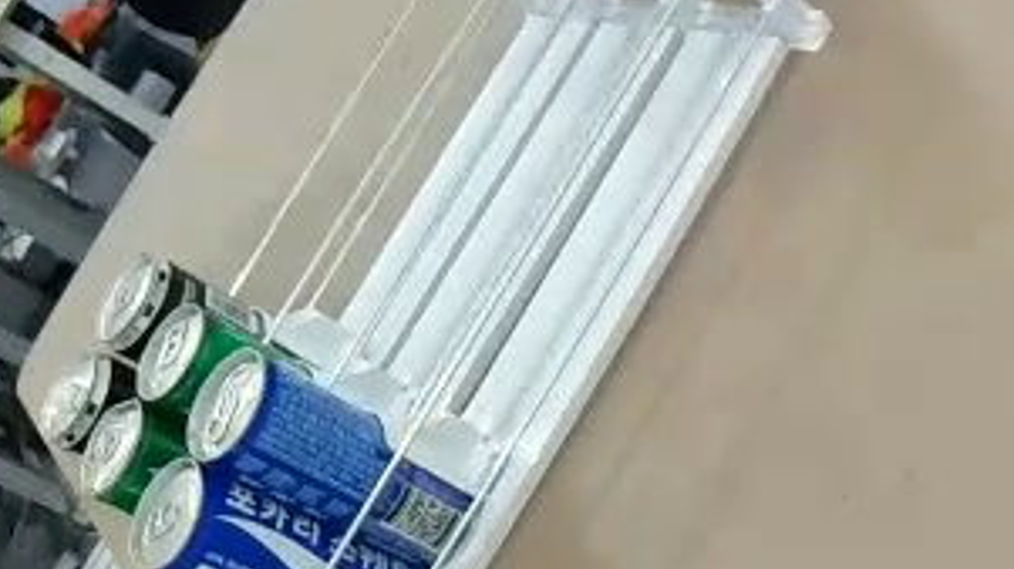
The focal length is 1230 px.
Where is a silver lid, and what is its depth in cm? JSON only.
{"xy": [170, 513], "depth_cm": 51.1}
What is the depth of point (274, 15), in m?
1.075
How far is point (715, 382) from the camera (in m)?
0.503
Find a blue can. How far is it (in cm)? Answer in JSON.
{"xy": [267, 425], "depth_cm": 49.6}
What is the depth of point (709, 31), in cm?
59.5
